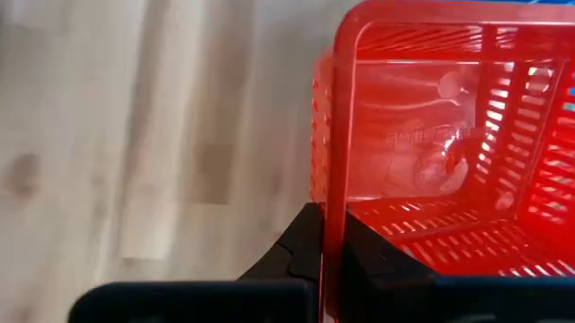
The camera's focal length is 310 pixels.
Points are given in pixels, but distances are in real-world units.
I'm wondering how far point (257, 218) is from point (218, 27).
166 millimetres
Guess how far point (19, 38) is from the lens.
225 millimetres
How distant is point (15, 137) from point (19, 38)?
71 millimetres
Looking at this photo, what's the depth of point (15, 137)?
225 millimetres
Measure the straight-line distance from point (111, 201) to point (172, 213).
46 millimetres
